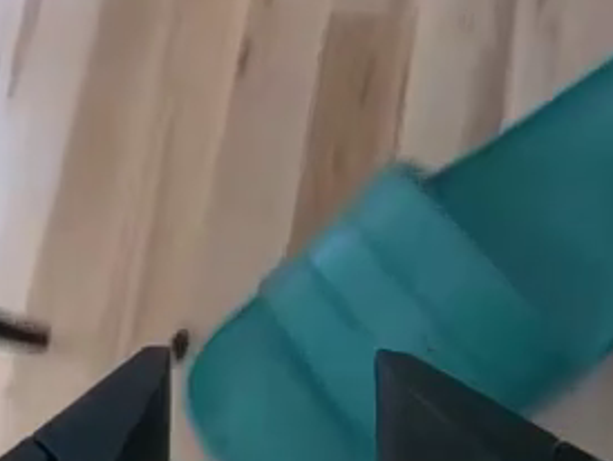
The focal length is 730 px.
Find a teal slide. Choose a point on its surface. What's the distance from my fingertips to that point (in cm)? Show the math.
Where the fingertips would meet: pixel (284, 386), depth ≈ 11.0 cm
Teal slide: pixel (558, 251), depth ≈ 28.3 cm
Forward = object depth - fingertip depth = 28.3 - 11.0 = 17.3 cm
Right of the fingertips ≈ 12.4 cm
Down from the fingertips ≈ -2.2 cm
Distance = √(forward² + right² + down²) = √(17.3² + 12.4² + (-2.2)²) = 21.4 cm
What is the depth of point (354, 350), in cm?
26.8
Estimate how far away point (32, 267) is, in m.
0.39
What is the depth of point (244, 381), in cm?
29.9
